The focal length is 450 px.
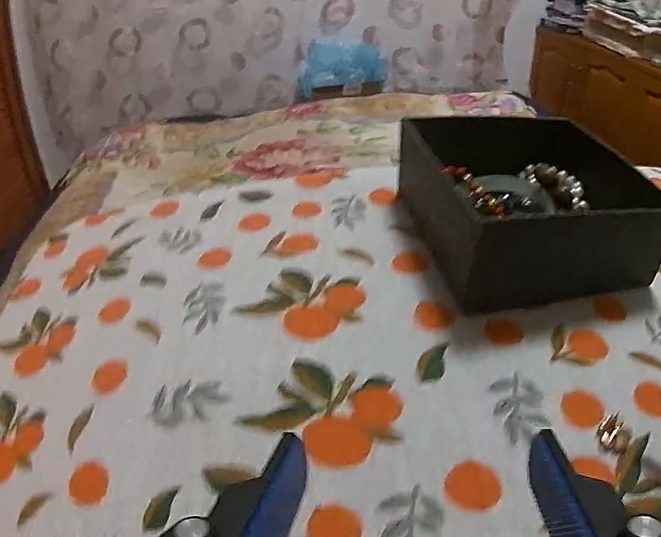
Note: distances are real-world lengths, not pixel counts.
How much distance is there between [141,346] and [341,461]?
121 mm

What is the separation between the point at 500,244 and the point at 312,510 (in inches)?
5.22

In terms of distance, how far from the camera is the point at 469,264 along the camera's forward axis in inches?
7.59

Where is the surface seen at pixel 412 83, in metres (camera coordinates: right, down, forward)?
(0.358, -0.898, 2.015)

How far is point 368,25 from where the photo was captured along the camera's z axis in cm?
186.6

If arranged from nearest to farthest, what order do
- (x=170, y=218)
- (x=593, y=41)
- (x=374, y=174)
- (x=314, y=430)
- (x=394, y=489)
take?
(x=394, y=489) → (x=314, y=430) → (x=170, y=218) → (x=374, y=174) → (x=593, y=41)

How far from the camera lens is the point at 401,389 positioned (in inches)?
7.18

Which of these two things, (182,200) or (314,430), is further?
(182,200)

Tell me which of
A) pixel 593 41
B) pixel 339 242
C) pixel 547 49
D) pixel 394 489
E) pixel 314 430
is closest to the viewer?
pixel 394 489

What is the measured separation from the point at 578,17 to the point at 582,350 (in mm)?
2148

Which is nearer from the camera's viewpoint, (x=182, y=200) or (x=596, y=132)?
(x=182, y=200)

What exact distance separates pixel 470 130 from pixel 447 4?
1947 millimetres

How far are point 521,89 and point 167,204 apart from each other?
227.5 cm

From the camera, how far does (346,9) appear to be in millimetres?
1815

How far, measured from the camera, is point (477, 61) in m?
1.955

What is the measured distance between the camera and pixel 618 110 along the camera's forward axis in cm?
147.6

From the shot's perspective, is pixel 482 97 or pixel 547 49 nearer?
pixel 482 97

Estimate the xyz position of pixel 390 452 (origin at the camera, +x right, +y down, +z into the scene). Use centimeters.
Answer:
(2.1, 6.9, 16.0)

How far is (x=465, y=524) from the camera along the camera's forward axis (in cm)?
13.3

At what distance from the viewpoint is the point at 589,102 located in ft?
5.442

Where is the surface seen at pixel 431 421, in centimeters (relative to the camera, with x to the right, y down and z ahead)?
(3.9, 6.1, 16.9)

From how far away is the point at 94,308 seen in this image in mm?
243

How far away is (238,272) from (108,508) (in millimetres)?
145
